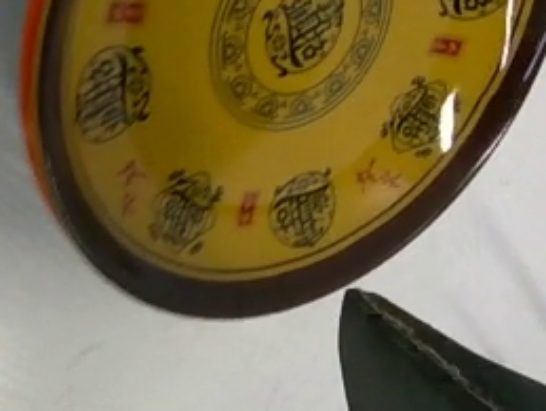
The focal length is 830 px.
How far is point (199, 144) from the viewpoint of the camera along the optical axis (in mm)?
208

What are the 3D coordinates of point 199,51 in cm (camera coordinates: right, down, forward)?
(-1.8, -3.6, 19.4)

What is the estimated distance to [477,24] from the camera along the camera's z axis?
9.37 inches

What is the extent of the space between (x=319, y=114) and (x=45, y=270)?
85mm

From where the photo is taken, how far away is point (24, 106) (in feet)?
0.56

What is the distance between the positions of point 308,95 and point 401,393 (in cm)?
11.9

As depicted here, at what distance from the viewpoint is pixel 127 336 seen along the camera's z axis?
24.9 centimetres

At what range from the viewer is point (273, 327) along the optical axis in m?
0.28

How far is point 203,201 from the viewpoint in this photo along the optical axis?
0.711ft

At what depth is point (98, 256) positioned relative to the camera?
19.8 centimetres

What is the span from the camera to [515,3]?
0.782ft

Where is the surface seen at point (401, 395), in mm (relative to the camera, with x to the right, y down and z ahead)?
(17, 26, 116)

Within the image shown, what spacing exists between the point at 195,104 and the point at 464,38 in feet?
0.27

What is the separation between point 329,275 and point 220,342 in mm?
47

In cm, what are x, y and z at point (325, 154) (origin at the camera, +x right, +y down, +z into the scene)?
(1.4, -1.4, 23.6)

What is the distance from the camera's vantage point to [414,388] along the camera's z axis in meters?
0.11
